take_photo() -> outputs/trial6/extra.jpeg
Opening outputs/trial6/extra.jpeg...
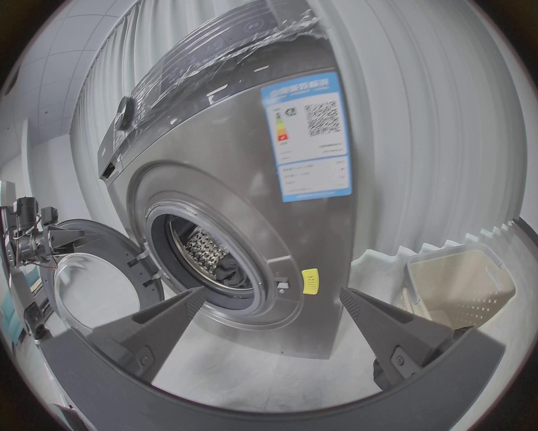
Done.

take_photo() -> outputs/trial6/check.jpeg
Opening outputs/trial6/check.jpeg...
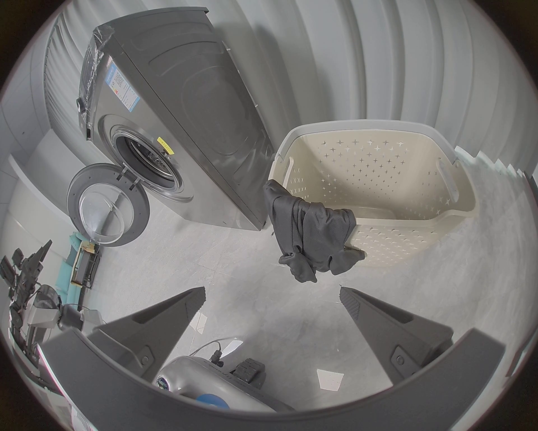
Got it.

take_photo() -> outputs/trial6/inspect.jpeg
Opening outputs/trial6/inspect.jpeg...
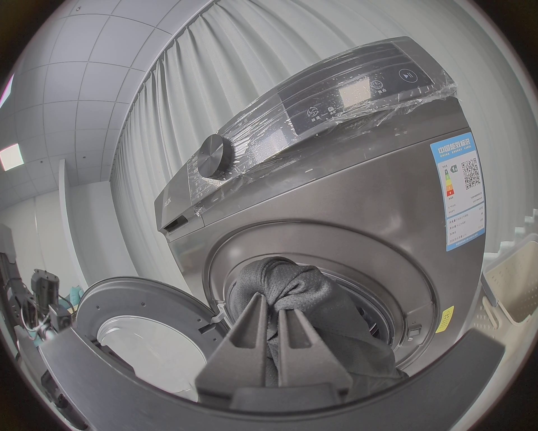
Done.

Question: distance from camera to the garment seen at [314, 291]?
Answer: Its depth is about 68 mm.

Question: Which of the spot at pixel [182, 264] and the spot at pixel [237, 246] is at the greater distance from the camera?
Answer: The spot at pixel [182, 264].

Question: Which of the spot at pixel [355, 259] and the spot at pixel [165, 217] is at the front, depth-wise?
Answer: The nearer one is the spot at pixel [355, 259].

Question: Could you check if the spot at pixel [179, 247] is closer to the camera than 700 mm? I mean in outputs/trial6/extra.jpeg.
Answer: yes

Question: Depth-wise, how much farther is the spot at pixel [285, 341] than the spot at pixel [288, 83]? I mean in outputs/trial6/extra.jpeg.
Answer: About 234 mm.

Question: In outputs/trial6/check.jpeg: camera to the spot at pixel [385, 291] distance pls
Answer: The spot at pixel [385, 291] sits about 347 mm away.

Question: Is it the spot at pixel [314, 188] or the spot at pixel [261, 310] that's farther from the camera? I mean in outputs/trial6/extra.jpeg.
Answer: That's the spot at pixel [261, 310].

